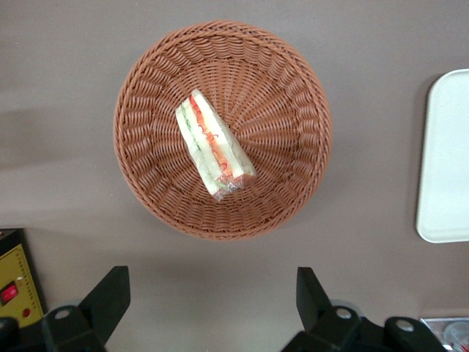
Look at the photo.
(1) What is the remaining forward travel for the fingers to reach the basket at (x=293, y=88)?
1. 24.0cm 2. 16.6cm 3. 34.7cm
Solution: 1
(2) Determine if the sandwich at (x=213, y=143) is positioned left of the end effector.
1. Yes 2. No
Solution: 1
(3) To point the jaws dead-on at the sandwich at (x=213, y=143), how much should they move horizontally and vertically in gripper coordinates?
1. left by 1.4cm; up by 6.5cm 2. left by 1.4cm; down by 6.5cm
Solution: 1
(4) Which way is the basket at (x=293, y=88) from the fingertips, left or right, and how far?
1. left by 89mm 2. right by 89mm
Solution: 2
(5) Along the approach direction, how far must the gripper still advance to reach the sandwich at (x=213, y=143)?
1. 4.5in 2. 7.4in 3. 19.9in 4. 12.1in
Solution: 2
